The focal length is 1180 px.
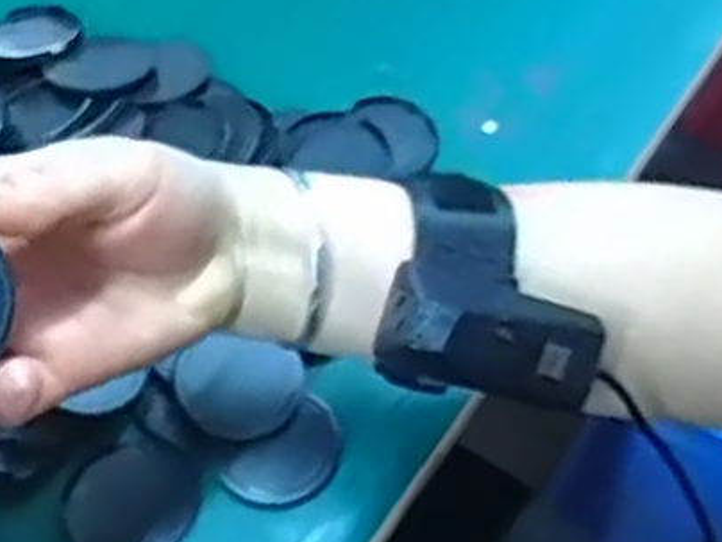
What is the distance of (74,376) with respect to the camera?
0.34 meters

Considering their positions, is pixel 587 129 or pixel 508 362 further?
pixel 587 129

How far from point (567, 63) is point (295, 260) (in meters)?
1.30

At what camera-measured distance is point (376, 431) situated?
47.2 centimetres

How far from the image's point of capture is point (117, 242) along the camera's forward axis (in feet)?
1.10

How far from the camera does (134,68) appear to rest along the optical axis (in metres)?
0.56

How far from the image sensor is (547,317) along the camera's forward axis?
366mm

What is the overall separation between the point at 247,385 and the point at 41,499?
9.2 centimetres

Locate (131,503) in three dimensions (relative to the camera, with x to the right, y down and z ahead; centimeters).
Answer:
(-8.7, 8.9, 44.5)

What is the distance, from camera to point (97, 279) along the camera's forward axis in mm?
351

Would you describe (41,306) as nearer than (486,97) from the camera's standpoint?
Yes

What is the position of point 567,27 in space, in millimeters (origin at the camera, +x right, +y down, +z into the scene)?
(265, -313, 1537)

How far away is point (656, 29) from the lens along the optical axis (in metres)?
1.58

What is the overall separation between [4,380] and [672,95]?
1495 millimetres

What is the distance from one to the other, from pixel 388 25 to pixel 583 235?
1089 mm

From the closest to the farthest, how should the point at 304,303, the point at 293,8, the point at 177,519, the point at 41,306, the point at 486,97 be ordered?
the point at 41,306
the point at 304,303
the point at 177,519
the point at 293,8
the point at 486,97

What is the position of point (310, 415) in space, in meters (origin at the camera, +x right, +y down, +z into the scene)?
(-0.021, 0.058, 0.474)

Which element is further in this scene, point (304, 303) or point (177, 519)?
point (177, 519)

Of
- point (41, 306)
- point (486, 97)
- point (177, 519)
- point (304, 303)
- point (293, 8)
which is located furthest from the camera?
point (486, 97)

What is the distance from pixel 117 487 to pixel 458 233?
6.64 inches

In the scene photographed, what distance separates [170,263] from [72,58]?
0.775 ft

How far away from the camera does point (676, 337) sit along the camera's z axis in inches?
15.54

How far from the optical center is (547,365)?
1.198 ft
